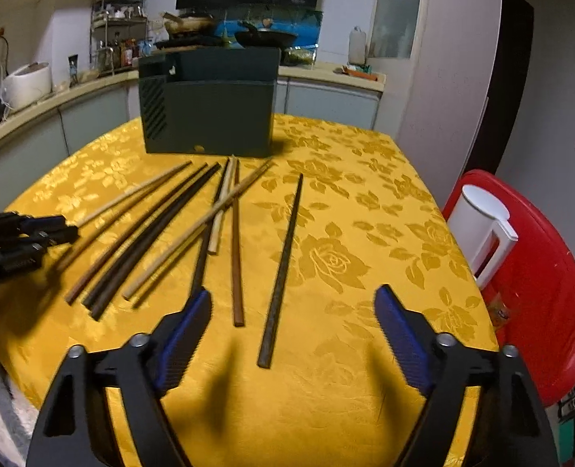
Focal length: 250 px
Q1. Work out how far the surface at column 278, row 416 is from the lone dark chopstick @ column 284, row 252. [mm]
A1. 133 millimeters

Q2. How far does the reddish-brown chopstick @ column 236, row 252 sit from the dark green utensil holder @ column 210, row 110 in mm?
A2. 223 millimeters

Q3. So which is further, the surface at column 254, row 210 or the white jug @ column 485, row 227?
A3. the white jug @ column 485, row 227

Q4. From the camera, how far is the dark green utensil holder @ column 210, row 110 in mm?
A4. 307 millimeters

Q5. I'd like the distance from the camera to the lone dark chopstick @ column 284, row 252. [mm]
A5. 213 millimeters

